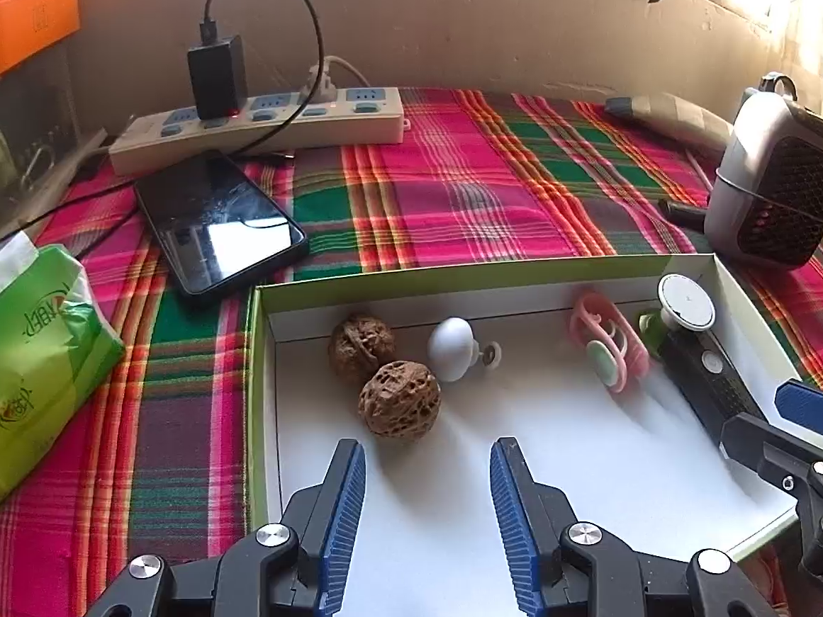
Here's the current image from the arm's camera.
The camera depth at the walnut located at (400, 400) is 14.5 centimeters.
Edge to edge, the walnut located at (400, 400) spans 2.8 centimeters.
distance from the tray located at (428, 611) to the phone located at (223, 236) is roughly 21.0 centimeters
